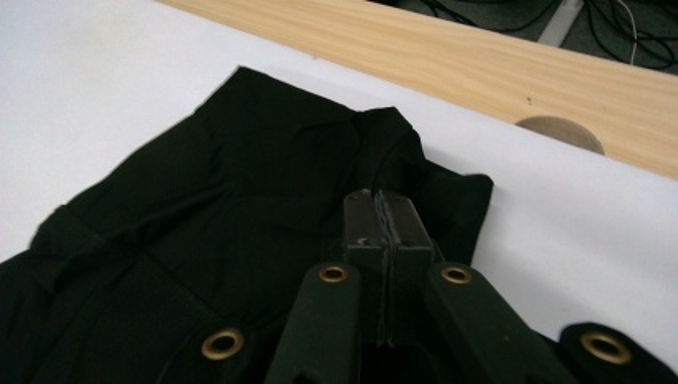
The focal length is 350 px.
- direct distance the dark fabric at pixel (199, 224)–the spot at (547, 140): 6.9 in
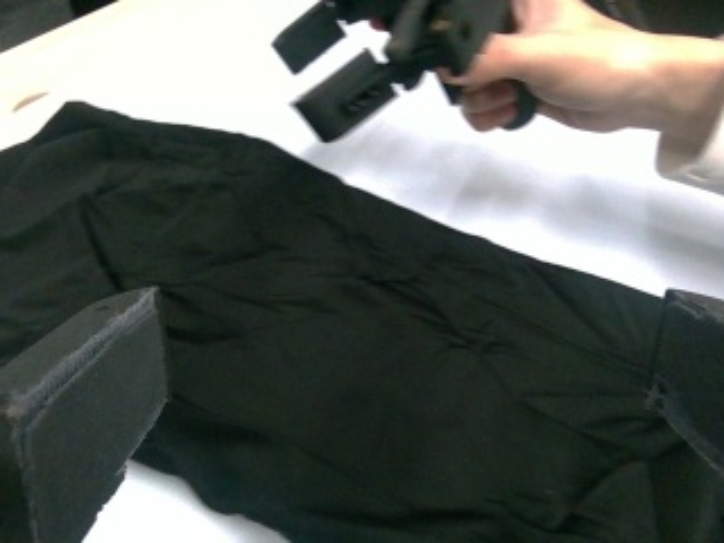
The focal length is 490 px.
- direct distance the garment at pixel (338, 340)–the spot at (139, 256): 4.2 in
